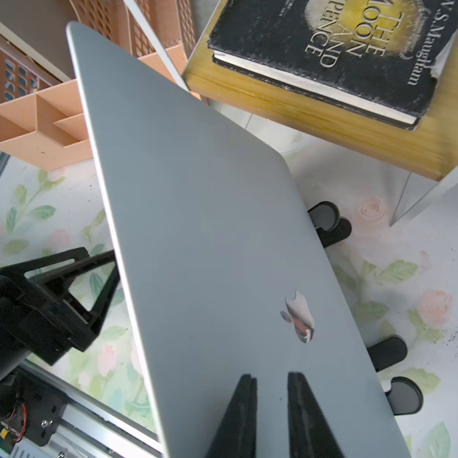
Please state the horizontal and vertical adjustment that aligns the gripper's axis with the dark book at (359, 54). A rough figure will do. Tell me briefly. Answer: 9 cm right and 12 cm up, then it's aligned.
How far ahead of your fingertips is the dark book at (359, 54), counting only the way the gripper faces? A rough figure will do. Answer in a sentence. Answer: The dark book at (359, 54) is 23 cm ahead.
